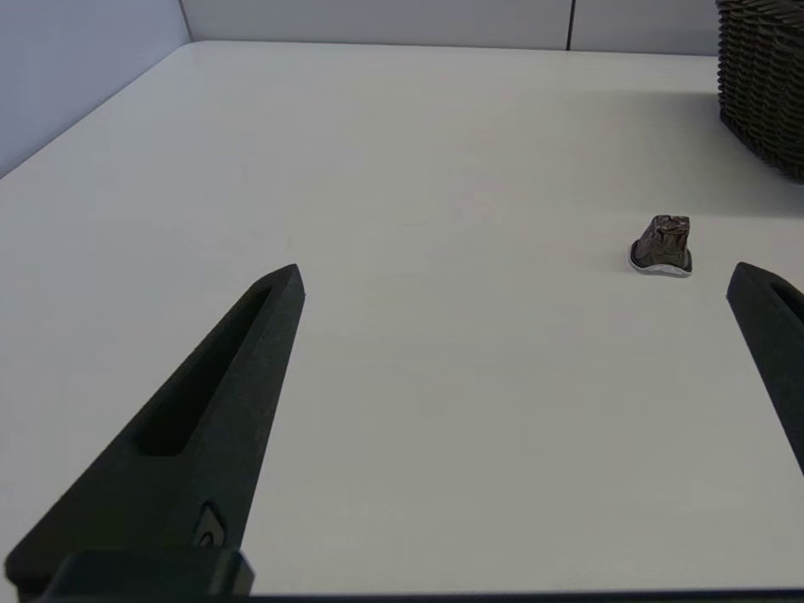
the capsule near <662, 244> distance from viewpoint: 11.6 in
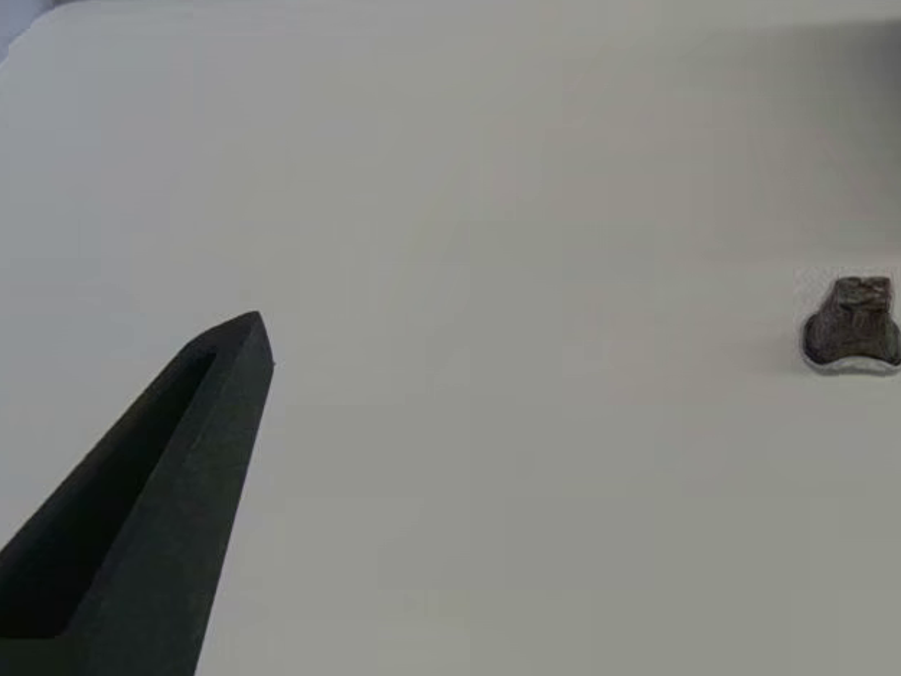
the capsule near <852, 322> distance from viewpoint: 12.1 in
